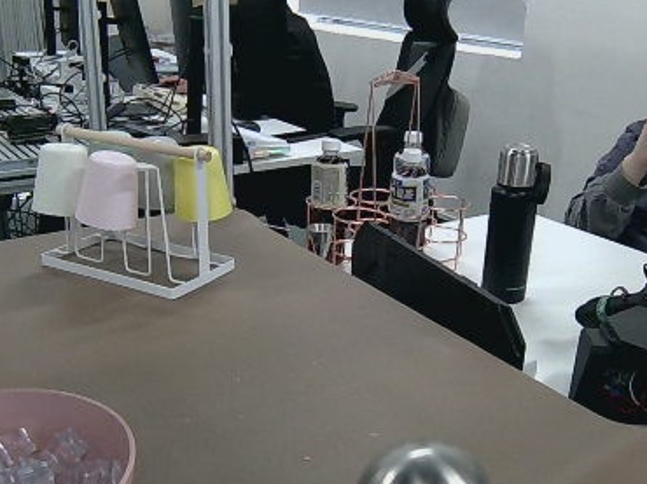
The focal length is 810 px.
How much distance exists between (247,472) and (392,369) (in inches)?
9.00

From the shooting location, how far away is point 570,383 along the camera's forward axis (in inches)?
36.79

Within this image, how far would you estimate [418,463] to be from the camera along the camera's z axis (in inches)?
4.74

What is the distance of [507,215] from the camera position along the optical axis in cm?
122.9

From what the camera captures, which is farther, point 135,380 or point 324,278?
point 324,278

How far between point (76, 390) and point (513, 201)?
0.711m

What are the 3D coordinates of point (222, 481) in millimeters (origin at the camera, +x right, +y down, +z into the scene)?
(-82, 196, 654)

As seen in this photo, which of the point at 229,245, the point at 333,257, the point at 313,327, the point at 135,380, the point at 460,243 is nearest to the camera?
the point at 135,380

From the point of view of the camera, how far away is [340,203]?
4.408 feet

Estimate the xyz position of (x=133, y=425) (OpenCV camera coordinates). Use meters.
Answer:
(-0.172, 0.167, 0.733)

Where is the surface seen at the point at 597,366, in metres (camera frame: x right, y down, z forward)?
(0.308, 0.140, 0.892)

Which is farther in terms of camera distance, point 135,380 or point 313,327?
point 313,327

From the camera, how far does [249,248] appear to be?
1179 millimetres

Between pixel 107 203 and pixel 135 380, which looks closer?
pixel 135 380

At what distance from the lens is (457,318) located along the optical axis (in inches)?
37.95

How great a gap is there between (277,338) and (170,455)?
244 millimetres

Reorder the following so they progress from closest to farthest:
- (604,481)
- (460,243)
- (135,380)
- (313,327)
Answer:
1. (604,481)
2. (135,380)
3. (313,327)
4. (460,243)

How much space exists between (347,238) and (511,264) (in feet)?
0.853

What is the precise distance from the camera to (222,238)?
3.996 ft

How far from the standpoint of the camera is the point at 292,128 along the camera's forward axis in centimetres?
244.0

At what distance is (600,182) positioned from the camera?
5.694 ft

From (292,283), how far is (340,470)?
0.418 meters

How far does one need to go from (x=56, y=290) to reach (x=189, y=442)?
15.70 inches
